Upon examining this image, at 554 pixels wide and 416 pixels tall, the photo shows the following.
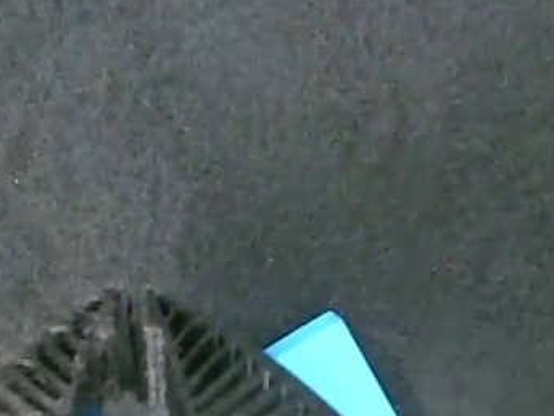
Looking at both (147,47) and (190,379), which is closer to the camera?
(190,379)

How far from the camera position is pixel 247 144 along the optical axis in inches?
5.63

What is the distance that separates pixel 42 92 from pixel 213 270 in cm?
4.8

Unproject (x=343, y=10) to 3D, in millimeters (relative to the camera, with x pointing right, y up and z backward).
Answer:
(12, 37, -142)

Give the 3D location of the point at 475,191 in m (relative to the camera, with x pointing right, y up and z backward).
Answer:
(0.039, 0.003, -0.151)

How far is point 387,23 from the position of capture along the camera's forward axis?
0.143 meters

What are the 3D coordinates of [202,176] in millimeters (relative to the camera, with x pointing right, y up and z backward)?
(-15, 6, -143)

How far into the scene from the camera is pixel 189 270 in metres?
0.145

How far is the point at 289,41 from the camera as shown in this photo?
141mm

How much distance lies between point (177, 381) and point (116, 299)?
0.081 feet

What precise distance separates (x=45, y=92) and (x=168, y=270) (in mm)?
42

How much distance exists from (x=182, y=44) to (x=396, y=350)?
0.076m

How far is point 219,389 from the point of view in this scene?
102 mm

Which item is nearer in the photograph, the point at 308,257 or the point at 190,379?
the point at 190,379

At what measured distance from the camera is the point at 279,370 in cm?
10.6

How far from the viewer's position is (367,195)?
0.486 feet

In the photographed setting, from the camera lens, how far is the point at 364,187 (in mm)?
148

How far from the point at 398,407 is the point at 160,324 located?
0.063 metres

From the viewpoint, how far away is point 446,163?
15.0 cm

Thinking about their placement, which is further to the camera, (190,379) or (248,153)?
(248,153)

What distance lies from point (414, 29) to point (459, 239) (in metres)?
0.042
